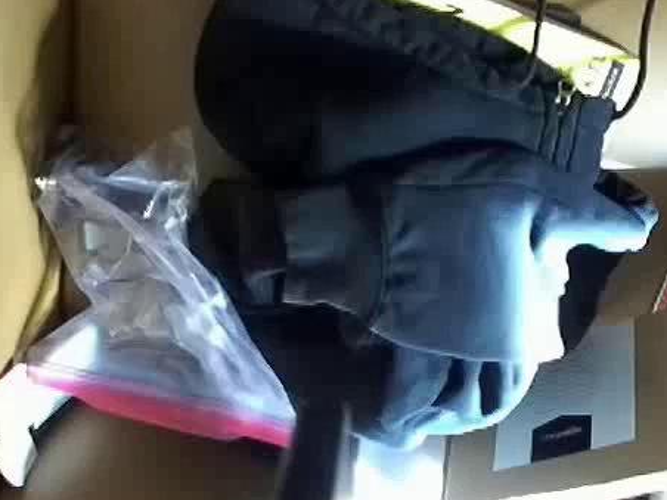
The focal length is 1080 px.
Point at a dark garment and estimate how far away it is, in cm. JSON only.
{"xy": [430, 221], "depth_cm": 75.1}
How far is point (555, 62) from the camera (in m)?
0.793
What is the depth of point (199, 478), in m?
0.987
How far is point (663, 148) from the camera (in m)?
0.885
